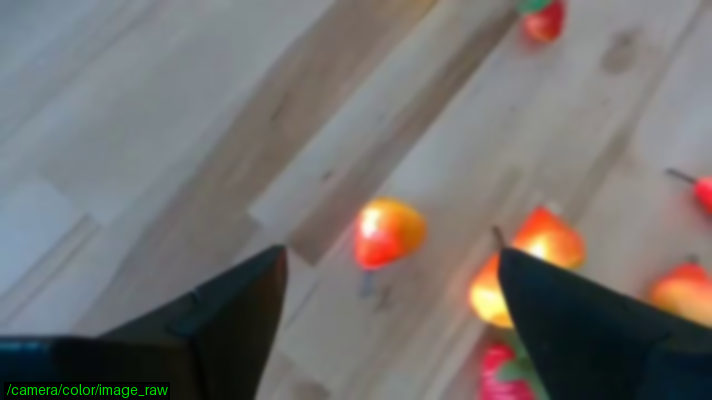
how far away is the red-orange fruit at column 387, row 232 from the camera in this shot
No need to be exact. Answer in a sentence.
Relative to the camera, the red-orange fruit at column 387, row 232 sits at a depth of 0.16 m.
